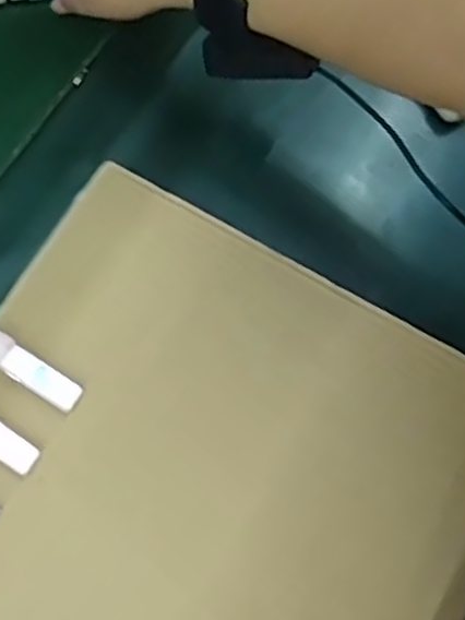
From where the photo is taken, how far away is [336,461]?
45.0 centimetres

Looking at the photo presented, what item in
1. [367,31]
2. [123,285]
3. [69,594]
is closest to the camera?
[367,31]

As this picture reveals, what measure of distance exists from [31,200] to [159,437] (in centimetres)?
17.6

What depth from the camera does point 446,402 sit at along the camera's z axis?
458 mm

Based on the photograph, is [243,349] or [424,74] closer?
[424,74]

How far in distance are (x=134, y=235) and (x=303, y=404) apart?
0.457 feet

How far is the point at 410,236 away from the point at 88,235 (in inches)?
8.38

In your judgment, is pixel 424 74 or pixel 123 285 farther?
pixel 123 285

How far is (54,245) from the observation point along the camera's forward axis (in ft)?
1.480

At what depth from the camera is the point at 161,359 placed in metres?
0.447

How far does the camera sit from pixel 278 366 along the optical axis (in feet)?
1.504

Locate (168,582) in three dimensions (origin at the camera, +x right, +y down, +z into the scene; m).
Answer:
(-0.034, 0.142, 0.418)

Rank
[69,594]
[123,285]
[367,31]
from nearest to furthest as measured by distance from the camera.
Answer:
[367,31], [69,594], [123,285]

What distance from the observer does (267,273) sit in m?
0.465

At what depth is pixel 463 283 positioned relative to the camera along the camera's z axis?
52.1 cm

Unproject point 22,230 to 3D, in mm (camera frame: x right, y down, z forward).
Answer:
(-134, -50, 479)

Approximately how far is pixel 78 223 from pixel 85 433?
0.125 meters

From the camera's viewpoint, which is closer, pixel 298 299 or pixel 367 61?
pixel 367 61

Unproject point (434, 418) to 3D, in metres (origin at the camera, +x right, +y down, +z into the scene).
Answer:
(0.113, 0.060, 0.457)

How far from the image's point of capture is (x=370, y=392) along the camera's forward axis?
45.9 cm

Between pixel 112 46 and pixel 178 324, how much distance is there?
21.4 centimetres

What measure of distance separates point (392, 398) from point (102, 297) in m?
0.176

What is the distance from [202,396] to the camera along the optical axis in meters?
0.448
